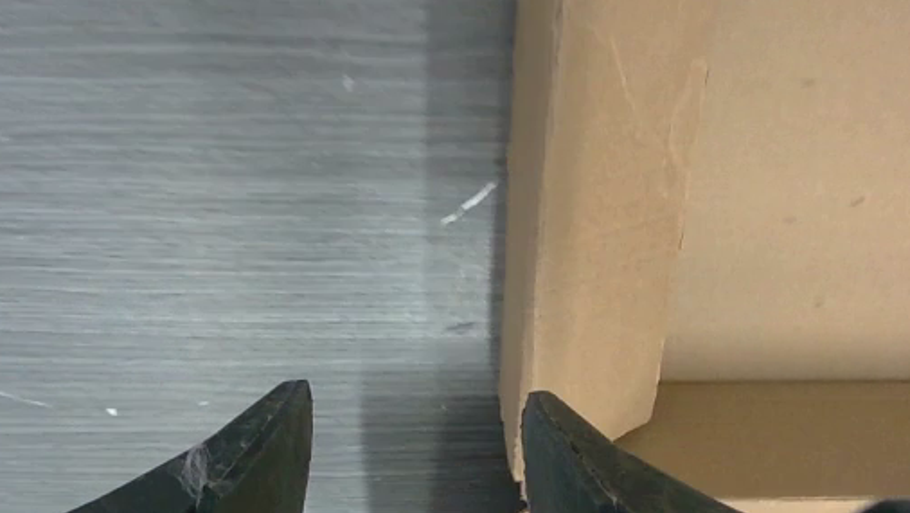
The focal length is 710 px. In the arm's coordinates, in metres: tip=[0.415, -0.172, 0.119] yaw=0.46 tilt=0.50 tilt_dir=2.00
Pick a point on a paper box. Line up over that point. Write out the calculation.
Paper box: at (752, 162)
Spot straight below the gripper: (408, 248)
Error right in the picture ~ 0.114 m
Error up in the picture ~ 0.032 m
Picture right, in the arm's axes = (cos(yaw), sin(yaw)) = (cos(0.46), sin(0.46)) = (0.896, 0.444)
Picture up, in the arm's axes = (-sin(yaw), cos(yaw)) = (-0.444, 0.896)
Move = error right * picture right + error up * picture up = 0.114 * (0.896, 0.444) + 0.032 * (-0.444, 0.896) = (0.088, 0.079) m
Target = tip + move = (0.415, -0.172) + (0.088, 0.079) = (0.503, -0.093) m
Distance to move = sqrt(0.088**2 + 0.079**2) = 0.118 m
Lined up to begin with (within 0.02 m)? 0.118 >= 0.02, so no
